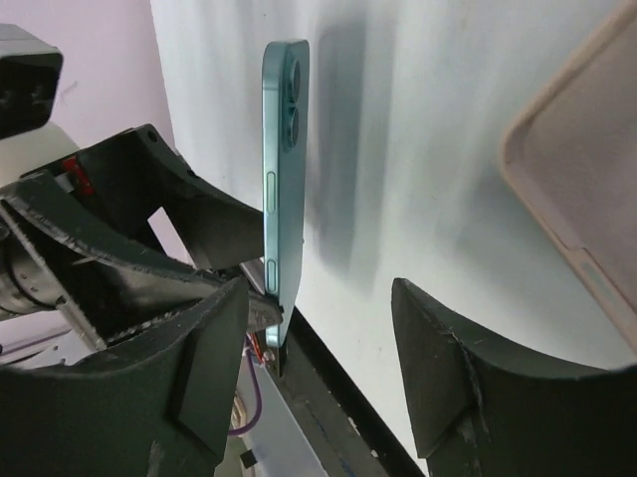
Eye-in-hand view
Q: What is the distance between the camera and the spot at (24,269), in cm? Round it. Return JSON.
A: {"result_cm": 20}
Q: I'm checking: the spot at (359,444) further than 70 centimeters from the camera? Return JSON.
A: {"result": false}
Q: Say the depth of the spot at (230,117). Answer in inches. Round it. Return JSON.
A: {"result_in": 14}
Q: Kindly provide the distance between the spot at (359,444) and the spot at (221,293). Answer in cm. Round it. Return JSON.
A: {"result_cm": 23}
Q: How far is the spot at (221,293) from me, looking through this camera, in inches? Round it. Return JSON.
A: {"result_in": 5}
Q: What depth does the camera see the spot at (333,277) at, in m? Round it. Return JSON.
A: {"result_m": 0.26}
